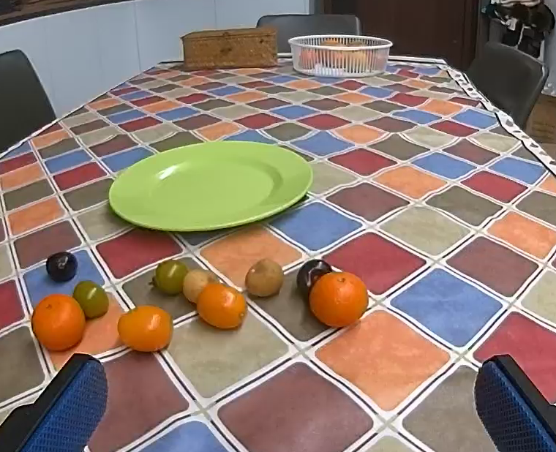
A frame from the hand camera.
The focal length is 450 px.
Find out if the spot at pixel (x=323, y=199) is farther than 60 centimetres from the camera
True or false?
False.
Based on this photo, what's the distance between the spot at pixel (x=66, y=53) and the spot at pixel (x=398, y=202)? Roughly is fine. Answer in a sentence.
The spot at pixel (x=66, y=53) and the spot at pixel (x=398, y=202) sit about 156 centimetres from each other.
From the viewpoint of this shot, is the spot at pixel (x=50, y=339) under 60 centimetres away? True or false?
True.
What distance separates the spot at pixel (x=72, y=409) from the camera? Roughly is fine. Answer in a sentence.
The spot at pixel (x=72, y=409) lies at roughly 9 centimetres from the camera.
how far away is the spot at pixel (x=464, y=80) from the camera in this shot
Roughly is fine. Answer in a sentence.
Along the camera's viewing axis, the spot at pixel (x=464, y=80) is 96 centimetres out.
